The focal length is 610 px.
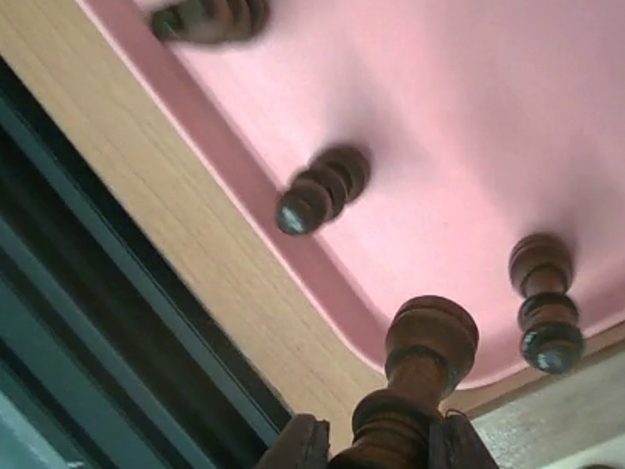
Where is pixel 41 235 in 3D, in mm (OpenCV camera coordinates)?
(-93, 0, 219)

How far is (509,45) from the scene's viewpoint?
145 millimetres

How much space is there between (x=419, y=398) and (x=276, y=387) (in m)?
0.116

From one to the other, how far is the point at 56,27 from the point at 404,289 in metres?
0.125

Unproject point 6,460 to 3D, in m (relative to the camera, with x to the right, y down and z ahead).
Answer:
(-0.122, 0.091, 0.256)

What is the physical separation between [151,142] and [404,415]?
12.5cm

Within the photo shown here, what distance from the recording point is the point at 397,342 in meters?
0.111

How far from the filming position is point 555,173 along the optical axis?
0.152 metres

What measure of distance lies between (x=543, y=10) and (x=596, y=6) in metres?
0.012

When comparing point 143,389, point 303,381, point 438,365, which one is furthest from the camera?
point 143,389

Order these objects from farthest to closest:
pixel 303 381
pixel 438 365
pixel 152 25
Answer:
pixel 303 381
pixel 152 25
pixel 438 365

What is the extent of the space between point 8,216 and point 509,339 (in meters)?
0.169

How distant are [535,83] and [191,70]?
9.2 cm

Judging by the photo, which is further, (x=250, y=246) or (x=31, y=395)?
(x=31, y=395)

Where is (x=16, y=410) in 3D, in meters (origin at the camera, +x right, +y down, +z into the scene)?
(-0.113, 0.068, 0.245)

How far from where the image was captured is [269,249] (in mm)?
171

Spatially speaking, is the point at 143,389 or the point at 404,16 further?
the point at 143,389

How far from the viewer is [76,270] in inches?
8.72

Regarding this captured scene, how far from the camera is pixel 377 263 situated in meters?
0.176

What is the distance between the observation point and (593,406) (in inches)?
5.88

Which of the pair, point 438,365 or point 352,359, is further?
point 352,359

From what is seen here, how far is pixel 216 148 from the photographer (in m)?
0.169

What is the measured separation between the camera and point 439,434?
8.1 cm
